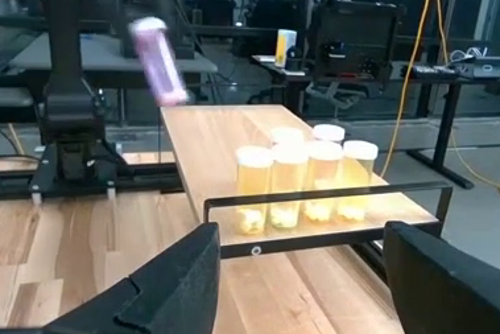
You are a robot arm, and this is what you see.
Q1. Need the left-right offset of the pink-filled bottle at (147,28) wrt the fingertips.
A) right 10.5cm B) left 10.5cm
A1. B) left 10.5cm

Q2. How far ahead of the fingertips, along the gripper's axis, is the pink-filled bottle?
A) 8.4cm B) 12.1cm C) 25.0cm D) 17.4cm
A2. C) 25.0cm

Q3. camera view, up or down, to get the fingers pointed at the pink-filled bottle
A) down B) up
A3. B) up

